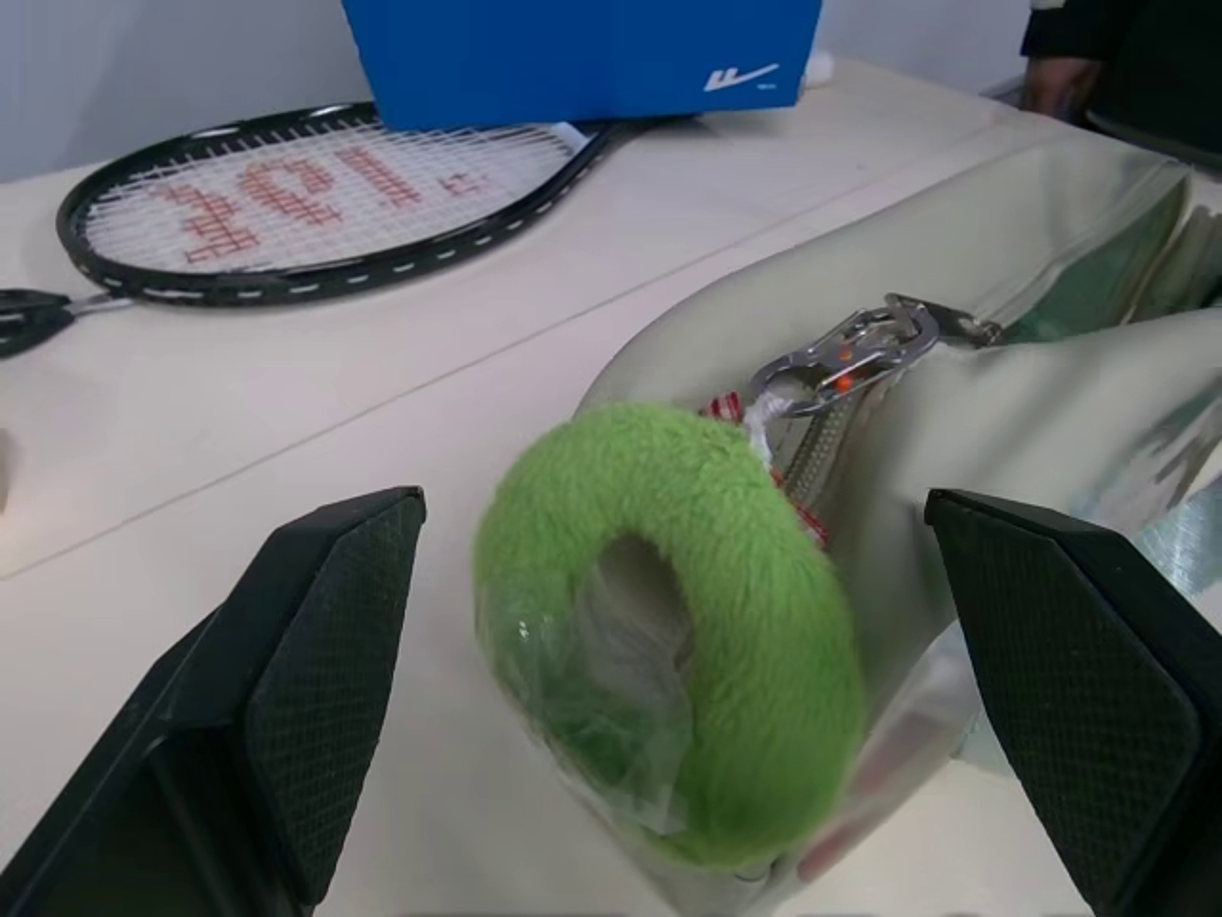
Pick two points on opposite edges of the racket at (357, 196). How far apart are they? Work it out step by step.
True size ~ 35.4 cm
Endpoints: (65, 249), (608, 151)
Apparent size = sqrt((608 - 65)**2 + (249 - 151)**2) = 552 px
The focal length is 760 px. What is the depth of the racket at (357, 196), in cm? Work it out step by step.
Distance = focal length * true size / apparent size = 760 * 35.4 / 552 = 48.7 cm
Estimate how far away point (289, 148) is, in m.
0.55
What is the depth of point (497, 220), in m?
0.46
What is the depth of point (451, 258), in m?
0.44
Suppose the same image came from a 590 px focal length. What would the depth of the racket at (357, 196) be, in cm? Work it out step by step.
Distance = focal length * true size / apparent size = 590 * 35.4 / 552 = 37.8 cm
